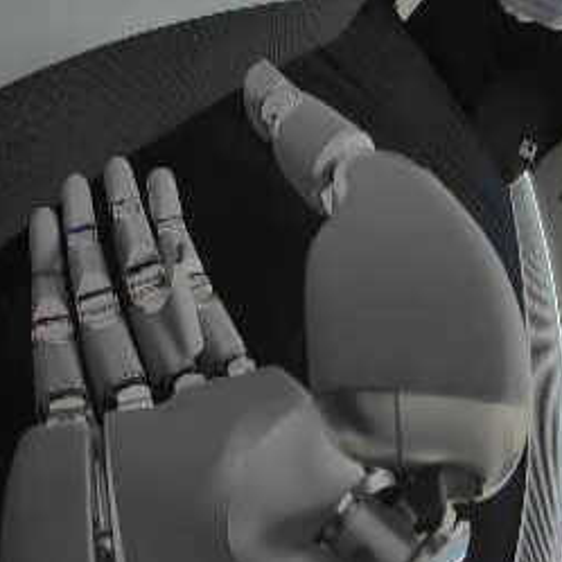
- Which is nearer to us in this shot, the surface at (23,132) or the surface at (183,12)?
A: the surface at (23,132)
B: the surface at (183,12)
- A
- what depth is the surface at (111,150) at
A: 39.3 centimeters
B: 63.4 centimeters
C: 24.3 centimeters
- C
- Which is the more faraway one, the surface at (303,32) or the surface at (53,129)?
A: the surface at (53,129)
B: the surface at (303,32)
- B
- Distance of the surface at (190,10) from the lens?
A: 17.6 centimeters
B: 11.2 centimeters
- A
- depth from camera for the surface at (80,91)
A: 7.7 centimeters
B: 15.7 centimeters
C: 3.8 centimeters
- B
